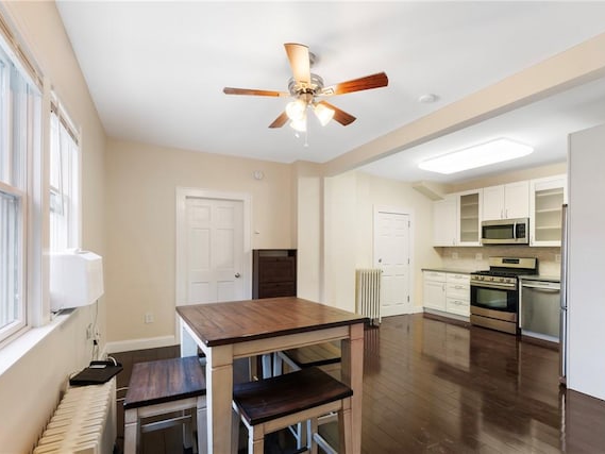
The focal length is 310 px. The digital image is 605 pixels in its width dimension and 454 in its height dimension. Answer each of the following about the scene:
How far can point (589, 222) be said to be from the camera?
8.98 ft

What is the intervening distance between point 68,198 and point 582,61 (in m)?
3.47

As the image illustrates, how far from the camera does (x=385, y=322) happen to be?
525cm

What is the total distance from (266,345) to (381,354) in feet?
8.69

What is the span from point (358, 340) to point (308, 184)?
10.7 feet

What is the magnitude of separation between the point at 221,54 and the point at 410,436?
289 cm

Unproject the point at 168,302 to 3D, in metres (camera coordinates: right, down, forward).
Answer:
(-1.72, 0.97, 4.10)

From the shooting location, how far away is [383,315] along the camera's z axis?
5557mm

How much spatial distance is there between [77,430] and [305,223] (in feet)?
12.0

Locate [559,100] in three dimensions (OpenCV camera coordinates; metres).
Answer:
(2.22, -1.09, 2.65)

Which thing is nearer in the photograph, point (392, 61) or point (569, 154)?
point (392, 61)

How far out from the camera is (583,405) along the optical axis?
99.7 inches

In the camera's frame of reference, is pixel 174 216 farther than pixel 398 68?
Yes

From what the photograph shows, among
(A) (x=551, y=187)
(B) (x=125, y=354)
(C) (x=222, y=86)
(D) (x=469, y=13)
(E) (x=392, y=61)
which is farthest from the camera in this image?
(A) (x=551, y=187)

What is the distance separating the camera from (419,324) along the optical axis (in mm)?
5126

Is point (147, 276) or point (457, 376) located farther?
point (147, 276)

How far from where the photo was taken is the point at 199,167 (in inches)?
171

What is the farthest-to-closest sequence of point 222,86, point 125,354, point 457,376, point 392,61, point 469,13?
point 125,354 > point 457,376 > point 222,86 > point 392,61 > point 469,13

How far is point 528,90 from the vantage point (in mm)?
2160

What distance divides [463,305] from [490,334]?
28.8 inches

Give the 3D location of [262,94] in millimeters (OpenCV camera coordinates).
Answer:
(-263, -870, 2068)

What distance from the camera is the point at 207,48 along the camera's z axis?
6.80 feet

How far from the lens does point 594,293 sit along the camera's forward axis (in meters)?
2.69
